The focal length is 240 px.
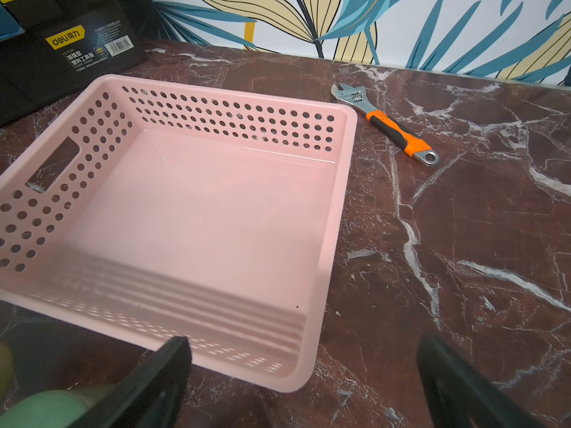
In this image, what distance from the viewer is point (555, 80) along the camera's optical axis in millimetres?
383

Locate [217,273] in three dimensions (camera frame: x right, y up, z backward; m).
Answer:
(-0.076, -0.062, -0.278)

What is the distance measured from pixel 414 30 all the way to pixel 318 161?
0.970 ft

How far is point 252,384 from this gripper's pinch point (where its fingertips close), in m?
0.17

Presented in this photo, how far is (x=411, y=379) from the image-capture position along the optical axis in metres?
0.21

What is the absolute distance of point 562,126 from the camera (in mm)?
325

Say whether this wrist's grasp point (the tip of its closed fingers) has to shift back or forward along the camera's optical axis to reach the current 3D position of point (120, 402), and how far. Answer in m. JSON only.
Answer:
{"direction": "back", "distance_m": 0.028}

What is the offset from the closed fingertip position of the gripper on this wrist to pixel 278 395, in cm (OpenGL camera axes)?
(-1.3, -10.4, -12.5)

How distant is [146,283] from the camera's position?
28.2 cm

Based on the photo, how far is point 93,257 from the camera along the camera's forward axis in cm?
30.4

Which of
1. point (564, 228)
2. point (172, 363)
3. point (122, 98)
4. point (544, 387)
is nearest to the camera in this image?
point (172, 363)

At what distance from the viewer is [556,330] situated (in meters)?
0.22

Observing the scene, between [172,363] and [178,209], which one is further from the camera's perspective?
[178,209]

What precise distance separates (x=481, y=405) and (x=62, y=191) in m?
0.41

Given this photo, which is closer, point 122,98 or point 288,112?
point 288,112

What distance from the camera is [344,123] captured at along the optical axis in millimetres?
272

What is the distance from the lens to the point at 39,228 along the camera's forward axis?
29.3 centimetres

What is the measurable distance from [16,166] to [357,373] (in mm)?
394

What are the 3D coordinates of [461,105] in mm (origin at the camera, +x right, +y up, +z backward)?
(281, 162, -362)

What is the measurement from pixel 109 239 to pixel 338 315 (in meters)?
0.29

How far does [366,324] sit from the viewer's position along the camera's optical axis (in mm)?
237

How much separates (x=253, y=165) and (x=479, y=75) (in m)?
0.45

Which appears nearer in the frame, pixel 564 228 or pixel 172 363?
pixel 172 363

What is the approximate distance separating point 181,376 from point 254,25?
1.824ft

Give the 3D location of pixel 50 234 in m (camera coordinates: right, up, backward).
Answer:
(-0.275, -0.023, -0.304)

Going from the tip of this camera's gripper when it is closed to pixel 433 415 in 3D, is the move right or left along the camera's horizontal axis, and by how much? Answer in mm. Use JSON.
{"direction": "right", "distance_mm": 45}

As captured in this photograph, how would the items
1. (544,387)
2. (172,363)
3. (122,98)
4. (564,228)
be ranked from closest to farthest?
(172,363)
(544,387)
(564,228)
(122,98)
